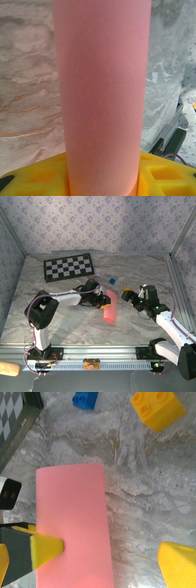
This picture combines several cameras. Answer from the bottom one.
**Straight-line distance, gripper fingertips to the yellow studded block at pixel 158,408?
(A) 4.8 cm (B) 8.1 cm (C) 13.6 cm**
C

